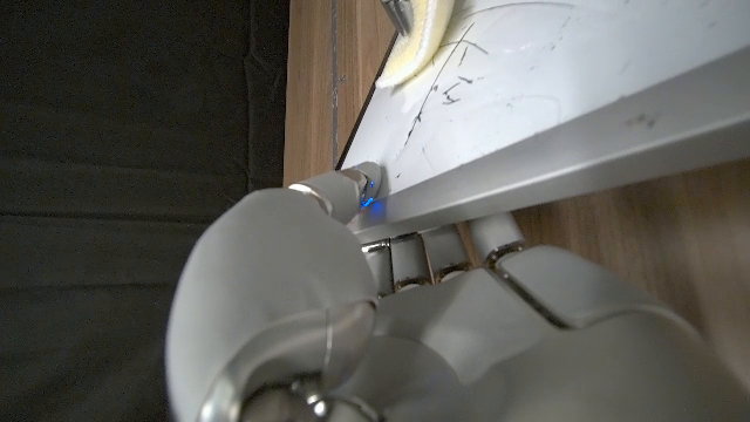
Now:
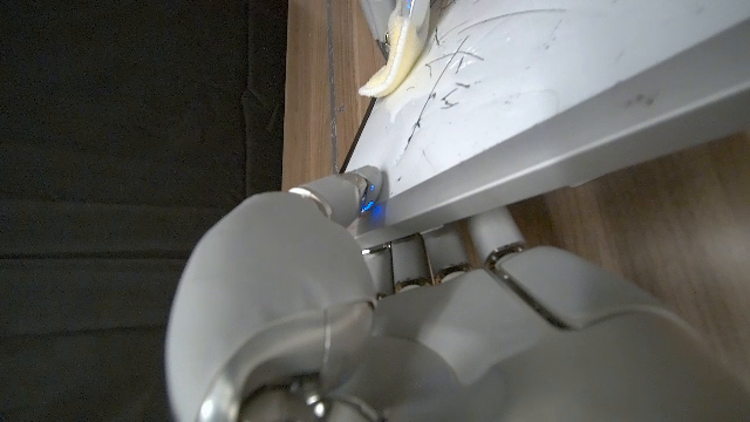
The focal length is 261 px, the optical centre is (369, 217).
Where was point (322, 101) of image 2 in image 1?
[325, 69]
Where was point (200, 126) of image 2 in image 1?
[203, 91]
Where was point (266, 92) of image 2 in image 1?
[269, 57]
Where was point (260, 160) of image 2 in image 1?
[263, 128]
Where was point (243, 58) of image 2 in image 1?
[245, 20]
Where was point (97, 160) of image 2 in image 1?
[103, 122]
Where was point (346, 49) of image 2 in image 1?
[349, 15]
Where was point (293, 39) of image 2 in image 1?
[297, 0]
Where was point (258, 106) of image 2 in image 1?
[260, 72]
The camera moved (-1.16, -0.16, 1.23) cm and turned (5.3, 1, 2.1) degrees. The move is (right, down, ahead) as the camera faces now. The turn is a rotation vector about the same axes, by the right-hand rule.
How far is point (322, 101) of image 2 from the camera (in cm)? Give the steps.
Same point in image 1: (325, 69)
Lens distortion: small, but non-square pixels can throw off triangulation
Estimated depth ≈ 51.6 cm
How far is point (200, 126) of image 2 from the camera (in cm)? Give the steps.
Same point in image 1: (203, 91)
Lens distortion: small, but non-square pixels can throw off triangulation
Estimated depth ≈ 59.3 cm
